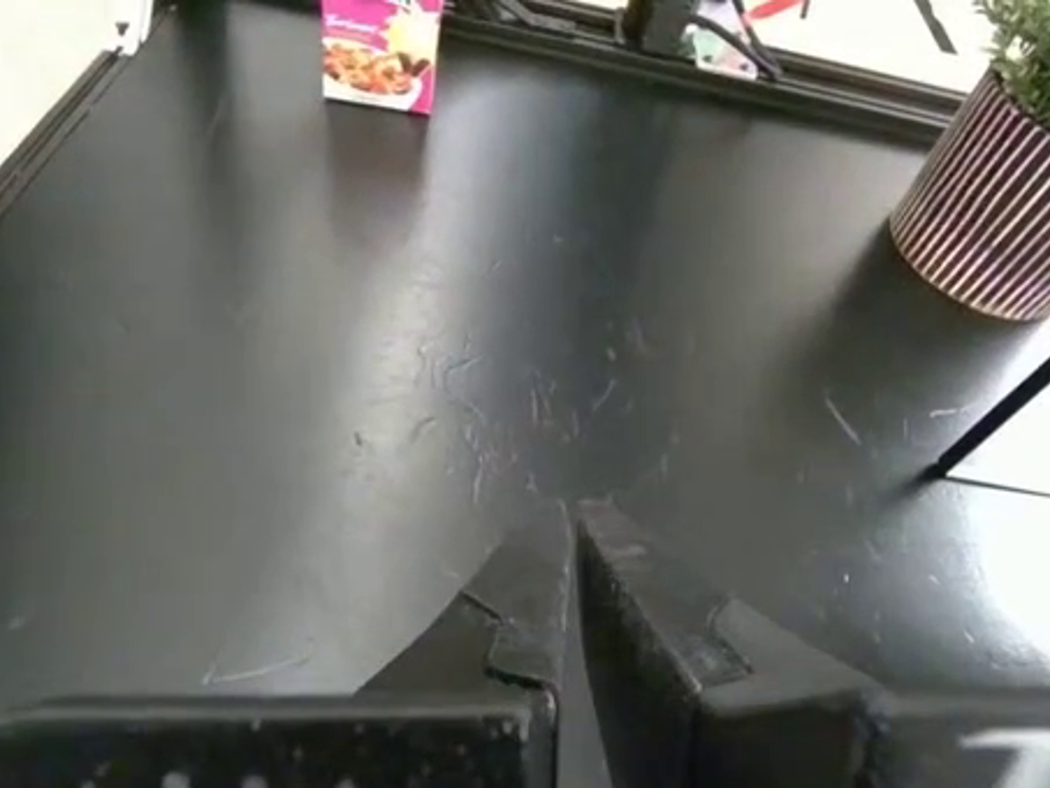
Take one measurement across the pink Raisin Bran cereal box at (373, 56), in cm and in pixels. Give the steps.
True size ≈ 7.2 cm
Edges: (323, 56), (434, 56)
Apparent size = 434 − 323 = 111 px
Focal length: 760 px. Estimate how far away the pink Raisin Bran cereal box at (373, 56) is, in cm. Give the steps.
Distance from the camera = focal length × true size / apparent size = 760 × 7.2 / 111 = 49.3 cm
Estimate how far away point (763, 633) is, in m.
0.069
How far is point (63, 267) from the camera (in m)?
0.385
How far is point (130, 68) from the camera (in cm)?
49.9
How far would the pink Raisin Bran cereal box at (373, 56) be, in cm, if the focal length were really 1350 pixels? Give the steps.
Distance from the camera = focal length × true size / apparent size = 1350 × 7.2 / 111 = 87.6 cm
